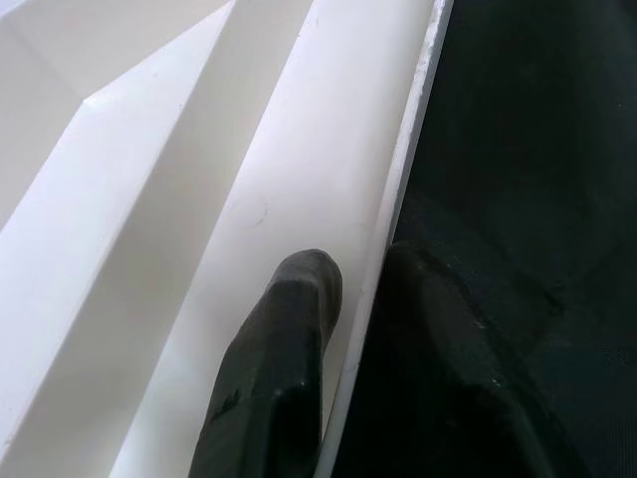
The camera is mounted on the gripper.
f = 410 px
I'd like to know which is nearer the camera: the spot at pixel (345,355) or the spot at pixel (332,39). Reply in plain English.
The spot at pixel (345,355), I think.
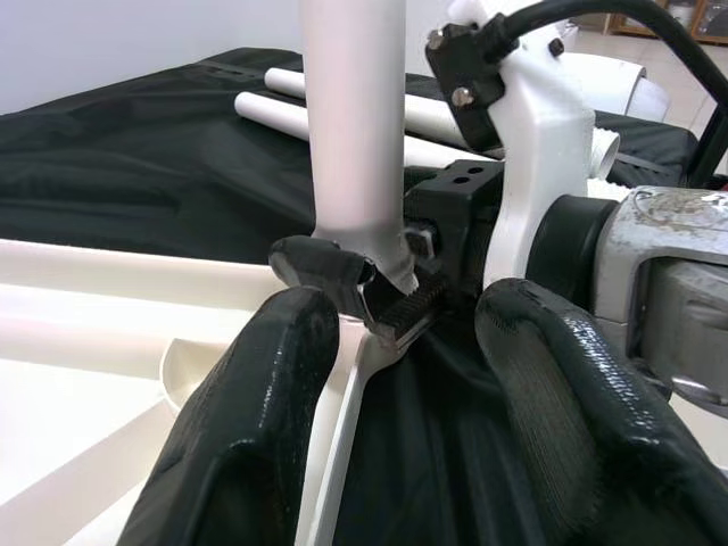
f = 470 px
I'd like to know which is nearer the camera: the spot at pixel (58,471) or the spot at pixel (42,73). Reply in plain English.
The spot at pixel (58,471), I think.
